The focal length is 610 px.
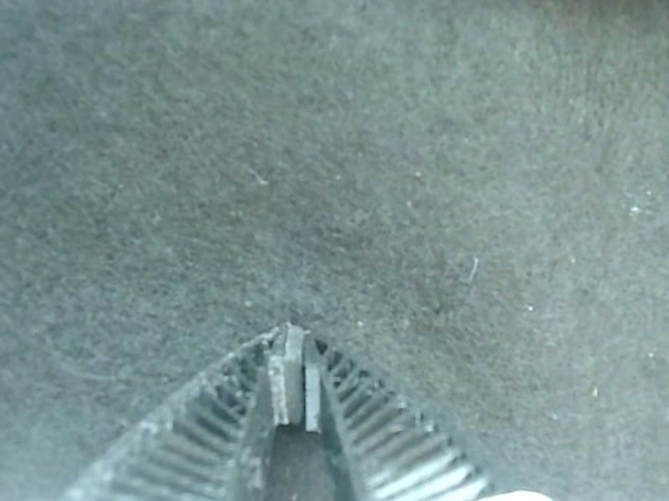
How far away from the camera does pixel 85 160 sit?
4.92 inches

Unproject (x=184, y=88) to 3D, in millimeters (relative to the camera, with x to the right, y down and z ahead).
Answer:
(-31, -33, 125)

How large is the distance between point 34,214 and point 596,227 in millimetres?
120

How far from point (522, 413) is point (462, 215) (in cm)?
4.3

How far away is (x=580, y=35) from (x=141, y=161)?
97 millimetres

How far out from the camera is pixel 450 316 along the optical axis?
135 millimetres

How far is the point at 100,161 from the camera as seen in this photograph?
125 millimetres

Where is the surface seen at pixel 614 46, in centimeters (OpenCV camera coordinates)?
(6.1, -4.4, 13.3)

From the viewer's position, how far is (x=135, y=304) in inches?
5.11

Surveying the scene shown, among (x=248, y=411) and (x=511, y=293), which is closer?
(x=248, y=411)

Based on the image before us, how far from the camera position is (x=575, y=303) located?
0.453 ft

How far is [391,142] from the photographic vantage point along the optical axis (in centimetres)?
13.0

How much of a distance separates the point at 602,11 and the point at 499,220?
0.164 ft

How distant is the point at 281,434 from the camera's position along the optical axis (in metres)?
0.134

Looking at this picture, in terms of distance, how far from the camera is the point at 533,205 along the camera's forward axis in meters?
0.135

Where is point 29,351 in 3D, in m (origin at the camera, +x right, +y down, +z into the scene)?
(-0.064, 0.021, 0.129)

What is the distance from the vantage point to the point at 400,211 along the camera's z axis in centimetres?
13.2

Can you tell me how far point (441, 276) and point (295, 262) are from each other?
0.105 feet
